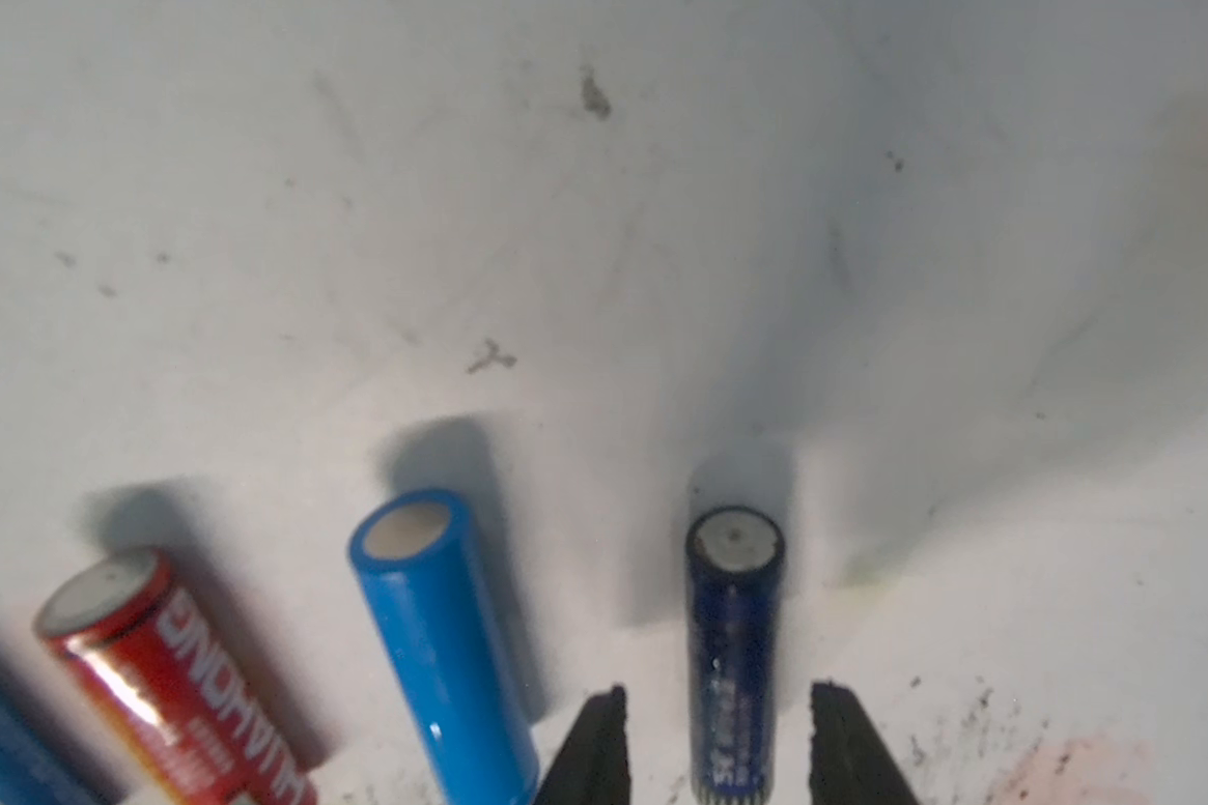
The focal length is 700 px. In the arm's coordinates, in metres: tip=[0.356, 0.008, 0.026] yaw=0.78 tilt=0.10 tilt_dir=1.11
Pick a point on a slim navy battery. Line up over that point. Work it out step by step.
Slim navy battery: at (731, 658)
Spot straight below the gripper: (701, 697)
Error right in the image: about 0.003 m
Error up in the image: about 0.008 m
Image right, in the arm's axes = (cos(yaw), sin(yaw)) = (cos(0.78), sin(0.78)) = (0.711, 0.703)
Image up, in the arm's axes = (-sin(yaw), cos(yaw)) = (-0.703, 0.711)
Move = error right * image right + error up * image up = 0.003 * (0.711, 0.703) + 0.008 * (-0.703, 0.711) = (-0.003, 0.008) m
Goal = tip + move = (0.356, 0.008) + (-0.003, 0.008) = (0.353, 0.016) m
Distance to move = sqrt((-0.003)^2 + 0.008^2) = 0.009 m
Lined up already (within 0.02 m)? 0.009 < 0.02, so yes
